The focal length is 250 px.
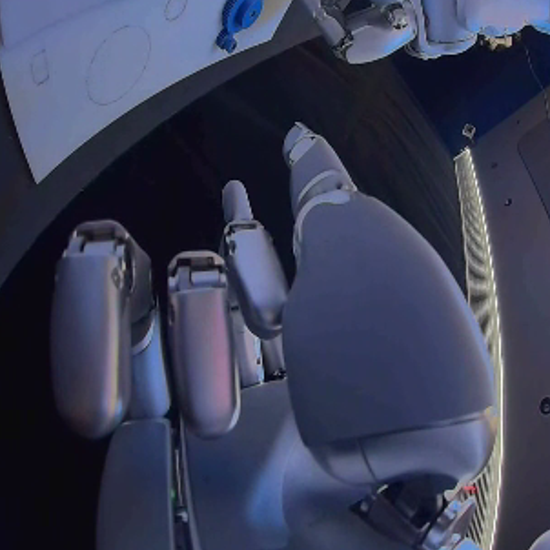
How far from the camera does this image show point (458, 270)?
5.736 ft

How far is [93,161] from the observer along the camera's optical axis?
226 millimetres

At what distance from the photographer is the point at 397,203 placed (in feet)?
4.36

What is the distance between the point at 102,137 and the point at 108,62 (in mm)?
104

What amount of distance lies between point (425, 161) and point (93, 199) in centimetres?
234.8

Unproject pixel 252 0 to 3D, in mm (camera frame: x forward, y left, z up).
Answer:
(202, 33, 241)

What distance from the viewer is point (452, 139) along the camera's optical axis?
2.51 m

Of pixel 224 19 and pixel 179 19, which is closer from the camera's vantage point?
pixel 179 19

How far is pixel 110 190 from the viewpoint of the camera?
0.864ft

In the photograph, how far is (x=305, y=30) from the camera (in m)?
0.48

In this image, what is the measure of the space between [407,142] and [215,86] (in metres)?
1.81

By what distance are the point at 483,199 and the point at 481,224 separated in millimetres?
302

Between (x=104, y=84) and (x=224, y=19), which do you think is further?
(x=224, y=19)

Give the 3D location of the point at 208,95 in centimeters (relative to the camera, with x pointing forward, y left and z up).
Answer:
(36.7, 12.1, 24.2)

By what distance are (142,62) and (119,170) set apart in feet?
0.43

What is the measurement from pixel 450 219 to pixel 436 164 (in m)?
0.51

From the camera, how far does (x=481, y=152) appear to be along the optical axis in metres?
2.25

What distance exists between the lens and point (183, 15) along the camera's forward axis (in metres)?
0.16

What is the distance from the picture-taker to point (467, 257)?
1957 millimetres

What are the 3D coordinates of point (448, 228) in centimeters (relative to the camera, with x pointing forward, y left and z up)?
(183.0, -155.9, 29.9)
